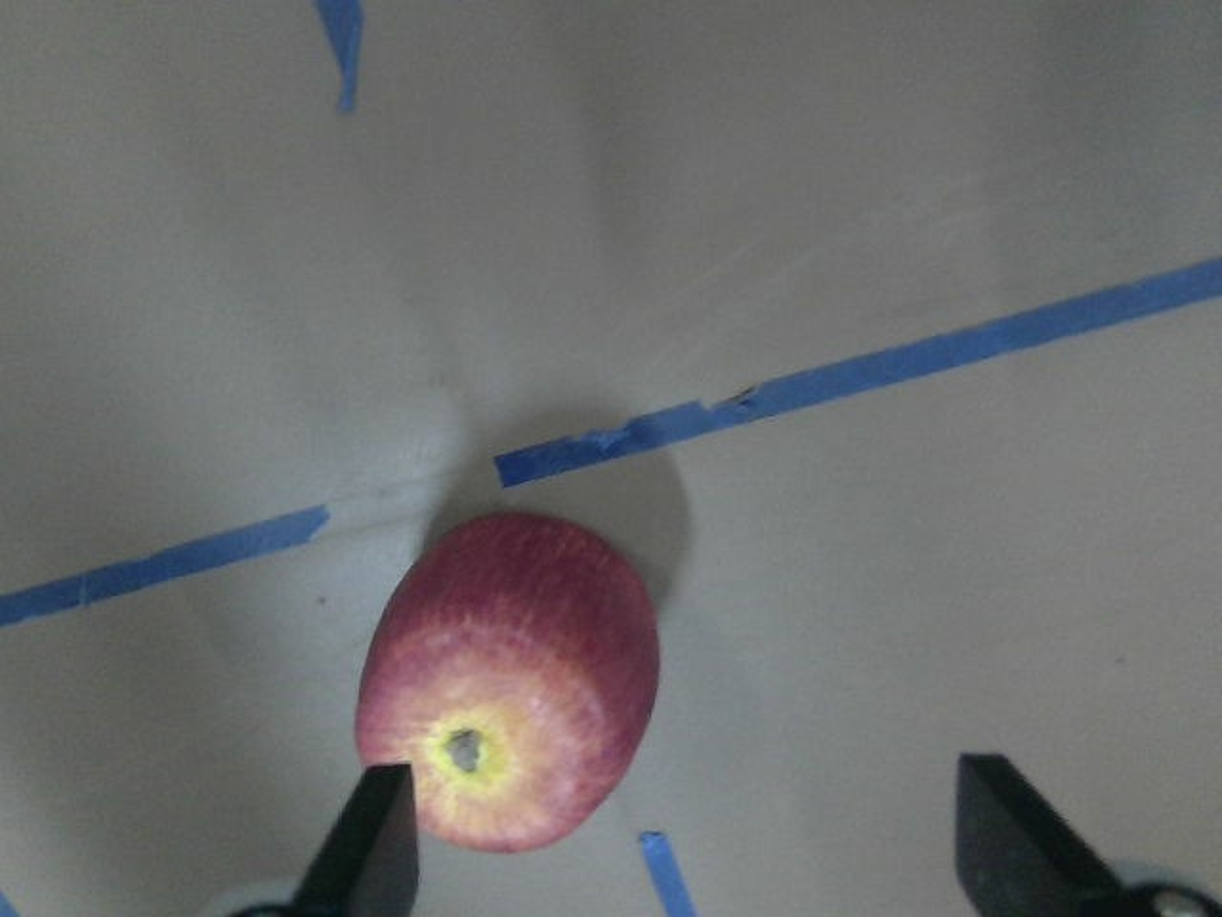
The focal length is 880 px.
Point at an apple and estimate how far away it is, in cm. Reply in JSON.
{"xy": [510, 673], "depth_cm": 19.4}
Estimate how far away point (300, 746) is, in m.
0.280
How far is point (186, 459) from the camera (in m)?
0.243
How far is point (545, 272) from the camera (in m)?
0.221
